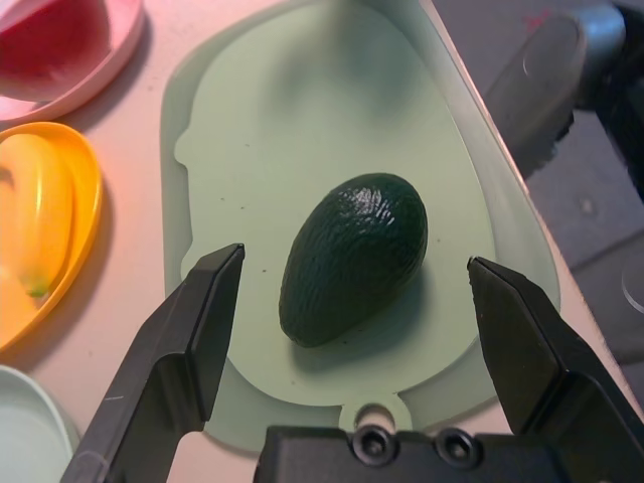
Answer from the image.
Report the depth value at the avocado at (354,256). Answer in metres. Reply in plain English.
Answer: 0.164 metres.
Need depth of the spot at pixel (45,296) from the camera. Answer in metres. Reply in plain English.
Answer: Looks like 0.265 metres.
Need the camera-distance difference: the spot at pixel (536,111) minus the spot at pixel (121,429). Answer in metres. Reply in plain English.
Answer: About 0.293 metres.
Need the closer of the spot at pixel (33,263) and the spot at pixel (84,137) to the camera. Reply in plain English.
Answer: The spot at pixel (33,263), it seems.
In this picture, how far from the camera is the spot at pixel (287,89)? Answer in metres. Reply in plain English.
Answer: It's about 0.291 metres away.
